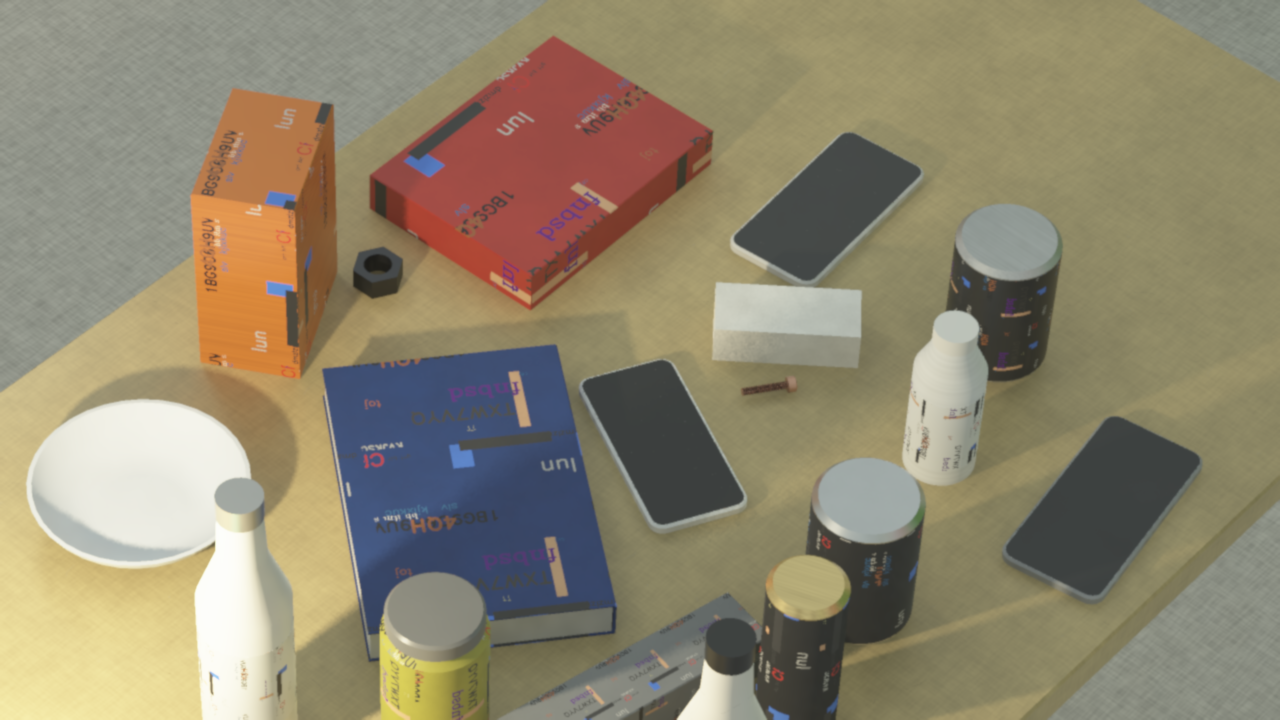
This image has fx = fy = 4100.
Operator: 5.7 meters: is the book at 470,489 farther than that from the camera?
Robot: No
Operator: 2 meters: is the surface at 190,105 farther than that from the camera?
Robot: Yes
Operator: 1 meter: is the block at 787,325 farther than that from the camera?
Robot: Yes
